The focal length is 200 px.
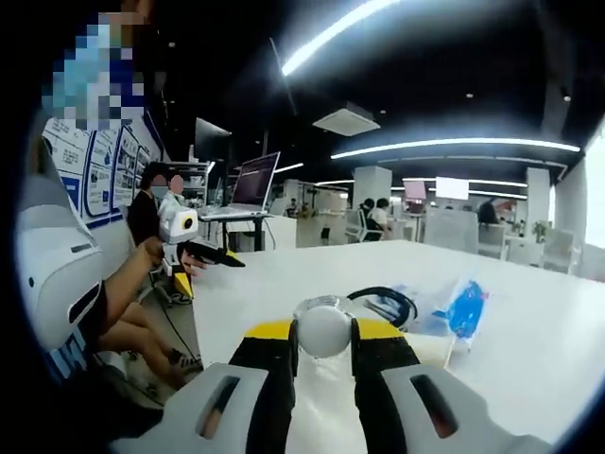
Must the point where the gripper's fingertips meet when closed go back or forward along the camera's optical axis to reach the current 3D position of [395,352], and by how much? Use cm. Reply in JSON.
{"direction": "back", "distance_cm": 5.8}

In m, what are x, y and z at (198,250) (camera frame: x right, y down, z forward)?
(-0.257, 0.042, 0.353)

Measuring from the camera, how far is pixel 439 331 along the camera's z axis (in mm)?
198

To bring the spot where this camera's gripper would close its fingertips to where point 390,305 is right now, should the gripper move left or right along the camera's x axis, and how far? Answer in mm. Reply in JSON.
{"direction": "right", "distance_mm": 111}

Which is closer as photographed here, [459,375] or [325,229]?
[459,375]

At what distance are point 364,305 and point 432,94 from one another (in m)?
3.16

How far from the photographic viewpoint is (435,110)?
2.53 metres

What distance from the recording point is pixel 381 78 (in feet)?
6.80

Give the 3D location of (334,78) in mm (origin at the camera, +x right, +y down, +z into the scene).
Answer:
(154, -2117, 2239)

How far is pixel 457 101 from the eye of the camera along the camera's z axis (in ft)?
6.82

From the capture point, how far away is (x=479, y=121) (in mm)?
2338

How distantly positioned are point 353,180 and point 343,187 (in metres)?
0.34

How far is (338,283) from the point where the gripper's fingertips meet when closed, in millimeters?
358

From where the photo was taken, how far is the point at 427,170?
4.73 metres

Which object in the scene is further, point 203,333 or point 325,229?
point 325,229

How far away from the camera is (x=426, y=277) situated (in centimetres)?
52.1

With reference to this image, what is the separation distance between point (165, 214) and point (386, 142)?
4841 mm

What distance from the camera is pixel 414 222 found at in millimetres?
3544

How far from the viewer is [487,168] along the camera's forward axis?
3.68 metres

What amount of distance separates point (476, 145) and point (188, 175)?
6775 mm

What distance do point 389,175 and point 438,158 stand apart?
1.46 m

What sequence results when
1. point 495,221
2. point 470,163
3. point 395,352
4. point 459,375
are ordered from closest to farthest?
1. point 395,352
2. point 459,375
3. point 495,221
4. point 470,163

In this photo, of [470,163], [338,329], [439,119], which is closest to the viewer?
[338,329]

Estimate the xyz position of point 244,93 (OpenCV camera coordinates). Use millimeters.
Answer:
(-362, -628, 714)

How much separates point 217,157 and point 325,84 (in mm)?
2022

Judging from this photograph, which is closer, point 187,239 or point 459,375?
point 459,375

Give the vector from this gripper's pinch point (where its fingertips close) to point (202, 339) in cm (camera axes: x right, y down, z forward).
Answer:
(-17.9, 9.7, 8.4)
